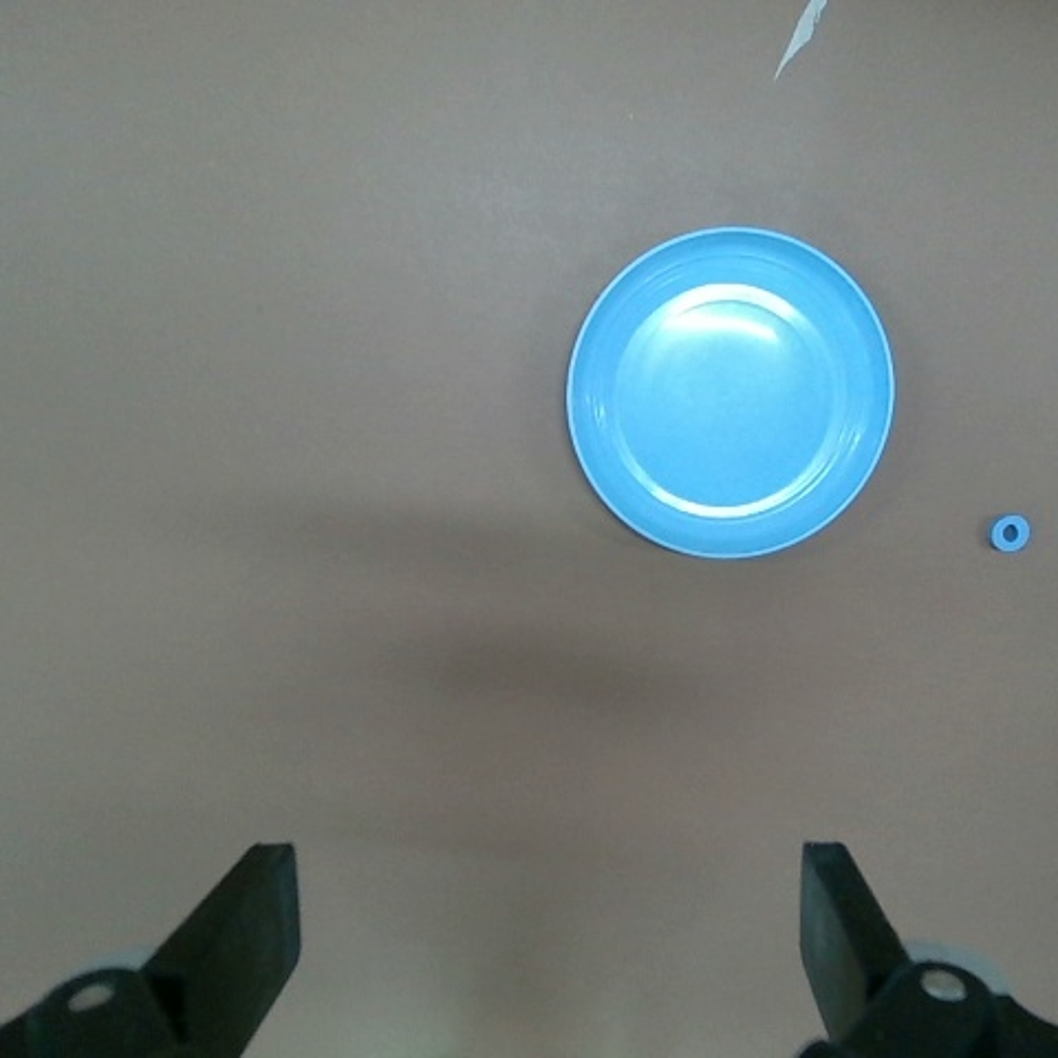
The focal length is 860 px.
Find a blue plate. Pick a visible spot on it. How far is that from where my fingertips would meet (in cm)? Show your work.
Where the fingertips would meet: pixel (552, 861), depth ≈ 16.4 cm
Blue plate: pixel (728, 397), depth ≈ 53.0 cm
Ahead = object depth - fingertip depth = 53.0 - 16.4 = 36.6 cm
Right of the fingertips ≈ 8.6 cm
Down from the fingertips ≈ -14.9 cm
Distance = sqrt(ahead^2 + right^2 + down^2) = sqrt(36.6^2 + 8.6^2 + (-14.9)^2) = 40.4 cm
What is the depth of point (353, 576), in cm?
54.9
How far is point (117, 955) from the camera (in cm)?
59.9
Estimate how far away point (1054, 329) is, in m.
0.54
